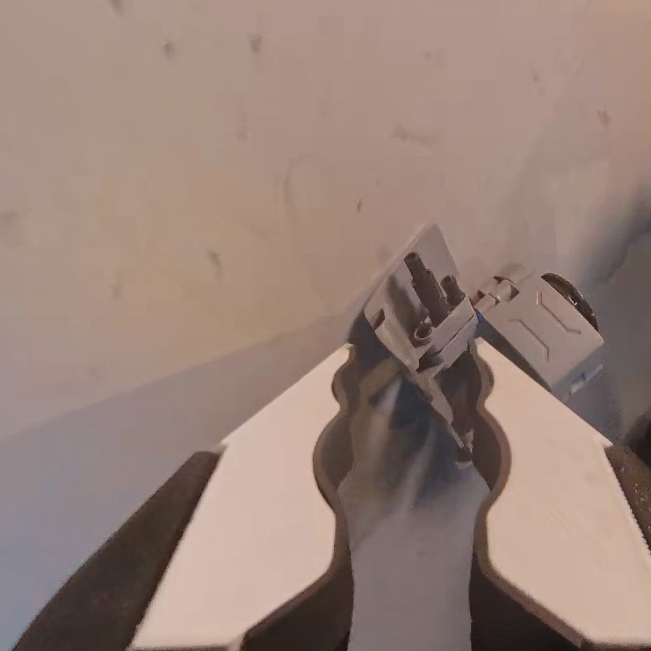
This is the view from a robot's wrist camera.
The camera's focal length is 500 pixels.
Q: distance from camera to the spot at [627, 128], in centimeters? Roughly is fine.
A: 23 cm
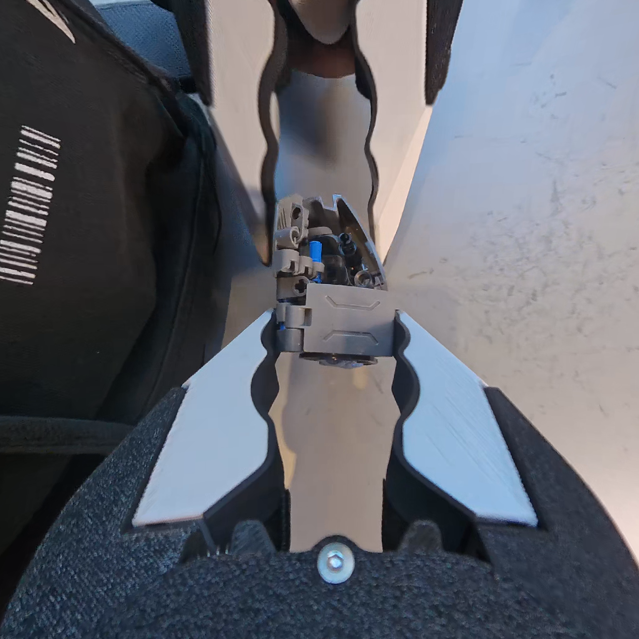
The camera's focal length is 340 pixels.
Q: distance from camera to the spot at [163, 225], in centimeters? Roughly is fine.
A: 18 cm
